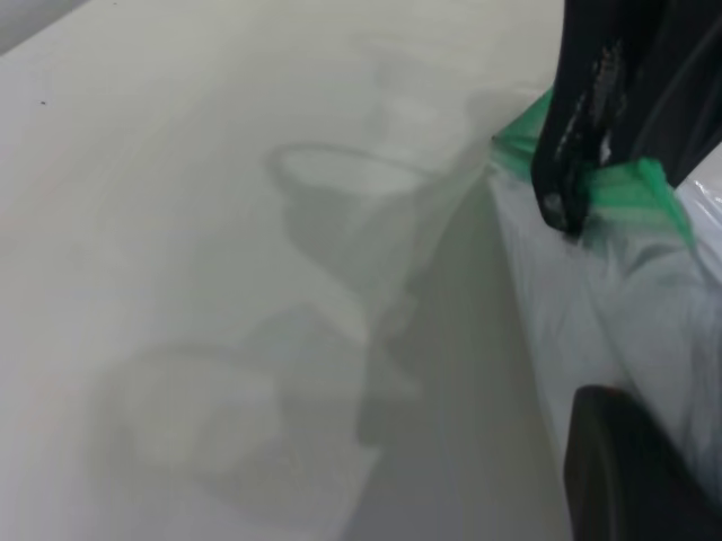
**I need to know which of the spot at x=258, y=477 and the spot at x=415, y=122 is farther from the camera.**
The spot at x=415, y=122.

**Depth of the spot at x=62, y=349 from the viewer? No need to be exact. Spell it out.**
Twenty-one centimetres.

**In this photo, does the spot at x=38, y=320 lie less than 30 centimetres from the point the shot was taken from? True or false?**
True.

**camera to the spot at x=200, y=77 distance pls
No need to be exact. Spell it out.**
Thirty-three centimetres.

**Please tell me the depth of the spot at x=379, y=521 as seen from the camera. No need to be exact. Spell it out.**
Nineteen centimetres.

**Give me the direct distance from the spot at x=38, y=320 to the spot at x=379, y=176. No need to be exact. Spell it out.**
Fourteen centimetres.

